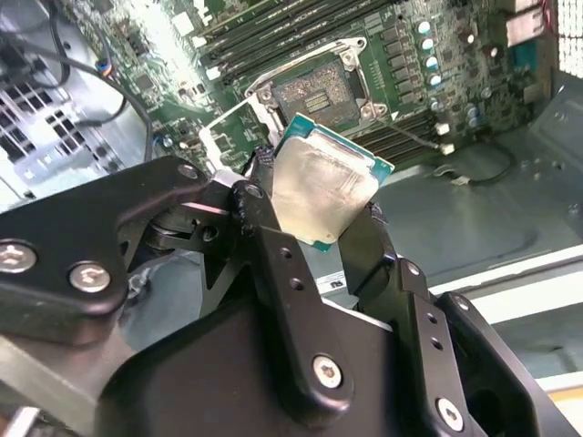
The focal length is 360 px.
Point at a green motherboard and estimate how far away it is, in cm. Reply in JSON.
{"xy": [365, 67], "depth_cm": 28.1}
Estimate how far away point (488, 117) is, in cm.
30.3
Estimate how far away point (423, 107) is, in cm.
29.9
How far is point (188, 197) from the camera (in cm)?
9.9
